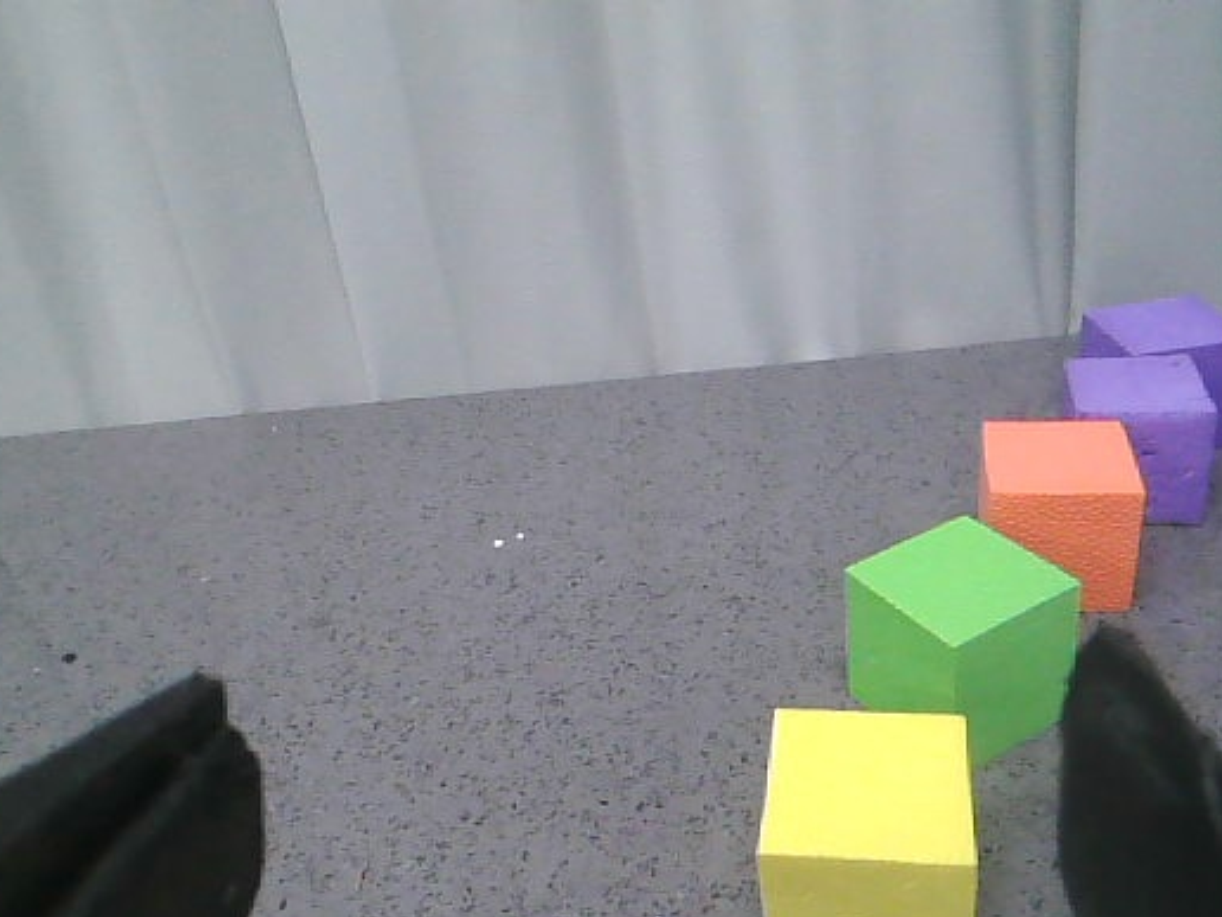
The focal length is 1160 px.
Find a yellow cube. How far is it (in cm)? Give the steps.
Position in the image: (865, 835)
Opposite edges: (758, 854), (976, 861)
Size in the image = √((976 - 758)² + (861 - 854)²) = 218 px
Actual size ≈ 5.9 cm
Distance = focal length · actual size / size in the image = 1160 · 5.9 / 218 = 31.4 cm
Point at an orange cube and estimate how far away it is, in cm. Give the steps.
Position in the image: (1059, 484)
Opposite edges: (981, 515), (1145, 515)
Size in the image = 1145 - 981 = 164 px
Actual size ≈ 6.3 cm
Distance = focal length · actual size / size in the image = 1160 · 6.3 / 164 = 44.6 cm
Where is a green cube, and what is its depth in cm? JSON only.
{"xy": [960, 617], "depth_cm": 40.3}
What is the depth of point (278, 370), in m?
0.746
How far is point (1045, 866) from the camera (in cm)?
38.7
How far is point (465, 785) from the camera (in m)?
0.448
